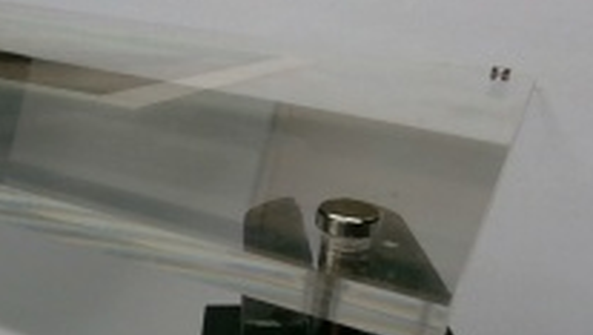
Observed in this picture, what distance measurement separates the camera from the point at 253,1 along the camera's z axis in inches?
14.28

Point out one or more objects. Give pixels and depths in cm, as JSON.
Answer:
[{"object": "matching stud", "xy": [348, 224], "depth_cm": 7.5}]

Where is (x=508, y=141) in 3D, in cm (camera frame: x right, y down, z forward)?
(8.3, -1.0, 25.2)

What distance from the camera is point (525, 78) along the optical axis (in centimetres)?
28.7

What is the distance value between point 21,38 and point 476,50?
23.9 centimetres

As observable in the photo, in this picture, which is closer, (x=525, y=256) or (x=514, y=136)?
(x=525, y=256)

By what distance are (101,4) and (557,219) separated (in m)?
0.282

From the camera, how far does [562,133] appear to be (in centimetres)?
25.6

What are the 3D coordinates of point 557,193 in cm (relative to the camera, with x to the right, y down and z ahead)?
(9.3, 1.0, 23.0)

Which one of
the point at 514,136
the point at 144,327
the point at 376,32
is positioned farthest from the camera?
the point at 376,32

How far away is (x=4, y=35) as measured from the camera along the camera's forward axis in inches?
13.62

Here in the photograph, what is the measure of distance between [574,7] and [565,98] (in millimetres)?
85

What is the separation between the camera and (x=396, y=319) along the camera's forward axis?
66mm

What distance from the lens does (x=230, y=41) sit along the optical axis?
0.330 meters

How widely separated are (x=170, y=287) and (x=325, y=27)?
18.2 cm

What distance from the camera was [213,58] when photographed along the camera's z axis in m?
0.317

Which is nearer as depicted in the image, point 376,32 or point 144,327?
point 144,327

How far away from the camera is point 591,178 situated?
23.5cm
